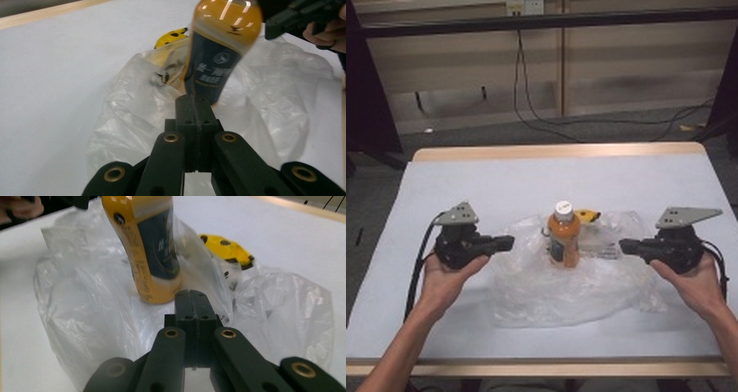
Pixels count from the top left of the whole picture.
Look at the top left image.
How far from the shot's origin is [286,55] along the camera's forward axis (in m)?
0.374

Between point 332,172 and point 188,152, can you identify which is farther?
point 332,172

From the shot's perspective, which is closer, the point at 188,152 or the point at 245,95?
the point at 188,152

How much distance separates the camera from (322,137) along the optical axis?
0.808ft

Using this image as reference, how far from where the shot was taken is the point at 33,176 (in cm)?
15.7

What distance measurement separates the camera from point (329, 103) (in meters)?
0.300

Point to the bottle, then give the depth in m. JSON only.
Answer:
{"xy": [222, 45], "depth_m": 0.145}

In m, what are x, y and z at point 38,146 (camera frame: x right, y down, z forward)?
(-0.133, 0.048, 0.174)

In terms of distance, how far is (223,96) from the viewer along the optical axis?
267 mm

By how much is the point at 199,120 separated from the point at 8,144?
0.195m

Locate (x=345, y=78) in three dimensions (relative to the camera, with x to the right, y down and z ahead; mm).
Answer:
(356, -40, 363)

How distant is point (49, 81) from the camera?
0.748 ft

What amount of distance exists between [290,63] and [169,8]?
0.303 metres

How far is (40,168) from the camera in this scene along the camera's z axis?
162mm

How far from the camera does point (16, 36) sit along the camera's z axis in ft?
0.892

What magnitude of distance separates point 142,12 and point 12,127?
325 mm

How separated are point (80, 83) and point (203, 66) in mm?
167

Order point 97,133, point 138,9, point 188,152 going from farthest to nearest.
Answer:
1. point 138,9
2. point 97,133
3. point 188,152
